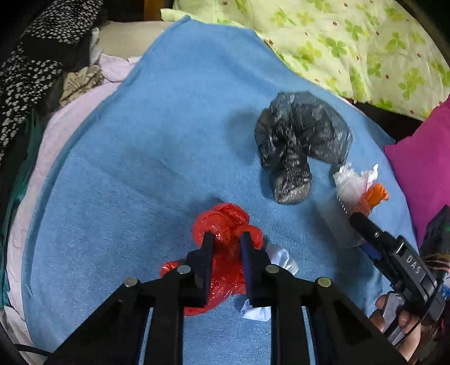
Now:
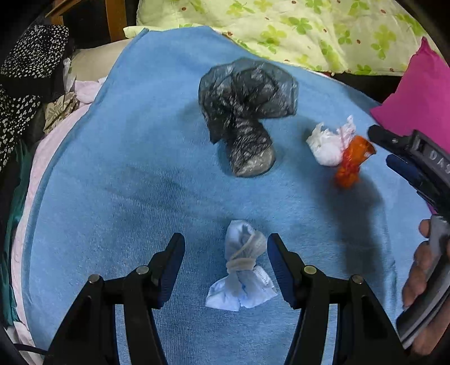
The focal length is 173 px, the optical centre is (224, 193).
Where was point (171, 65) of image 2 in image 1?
[212, 63]
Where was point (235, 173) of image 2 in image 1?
[277, 200]
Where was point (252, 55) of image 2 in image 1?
[289, 70]
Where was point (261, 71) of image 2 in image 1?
[321, 111]
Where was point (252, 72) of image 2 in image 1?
[313, 110]
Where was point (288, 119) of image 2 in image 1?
hidden
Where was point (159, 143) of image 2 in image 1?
[201, 150]
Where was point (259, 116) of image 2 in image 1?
[311, 155]
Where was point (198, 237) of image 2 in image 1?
hidden
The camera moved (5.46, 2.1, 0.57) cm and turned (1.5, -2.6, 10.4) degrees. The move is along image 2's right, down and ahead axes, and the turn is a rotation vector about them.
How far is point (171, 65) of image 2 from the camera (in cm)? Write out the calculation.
Same point in image 1: (212, 63)
Lens distortion: too large to triangulate
Depth by eye ≈ 27.6 cm
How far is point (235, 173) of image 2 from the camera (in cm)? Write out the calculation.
Same point in image 1: (277, 200)
Lens distortion: small
With the camera's turn undone = (277, 200) rotated by (-1.5, 2.6, -10.4) degrees = (287, 194)
Shift in x = 287 - 235 = 52 px
Pixels from centre = 287 - 224 = 63 px
Depth = (focal length * move right - pixels from centre * move ahead) / shift = (173 * 5.46 - 63 * 0.57) / 52 = (944.58 - 35.91) / 52 = 908.67 / 52 = 17.5 cm
